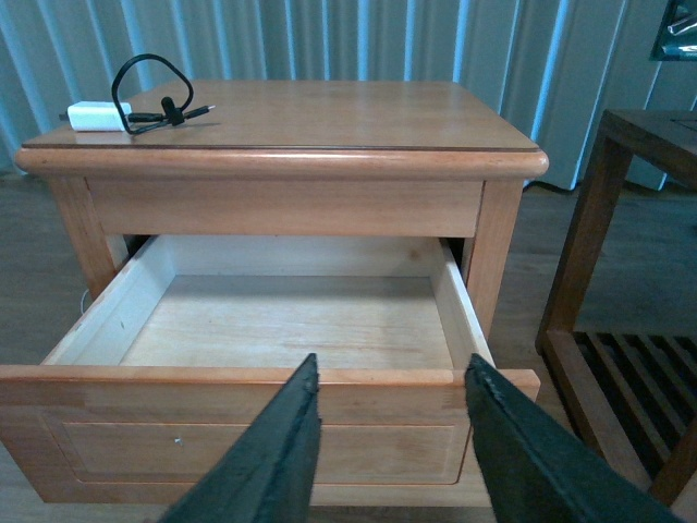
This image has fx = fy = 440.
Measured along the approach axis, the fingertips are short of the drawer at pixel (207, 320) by 308mm.
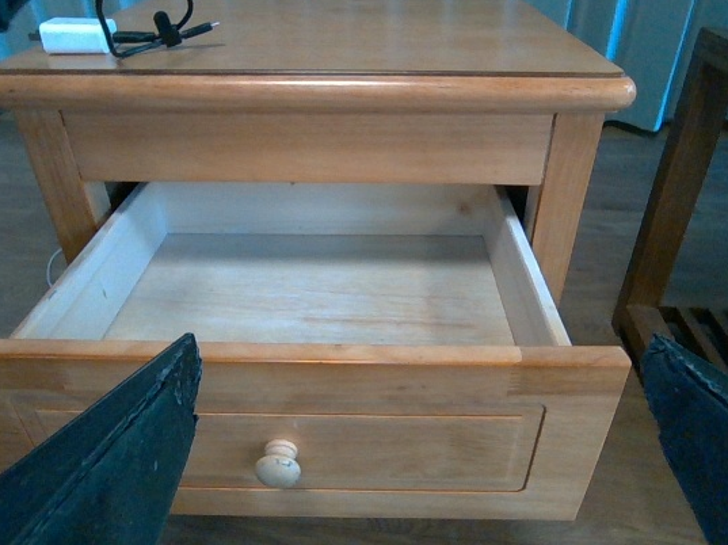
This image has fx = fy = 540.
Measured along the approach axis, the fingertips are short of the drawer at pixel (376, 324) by 271mm.
